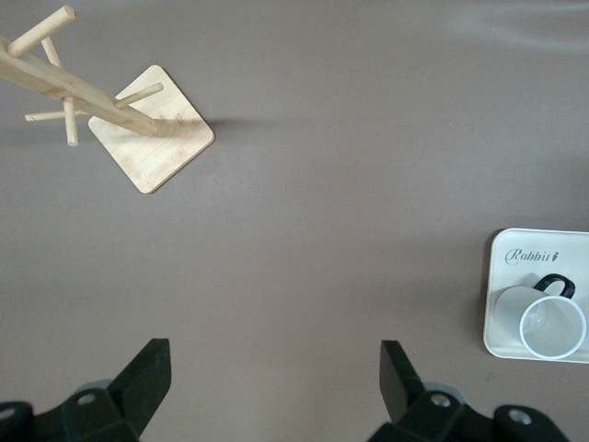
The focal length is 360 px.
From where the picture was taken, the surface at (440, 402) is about 10.4 cm away.
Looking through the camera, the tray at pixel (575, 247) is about 59.2 cm away.
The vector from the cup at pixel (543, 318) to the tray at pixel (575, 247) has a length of 13.1 cm.
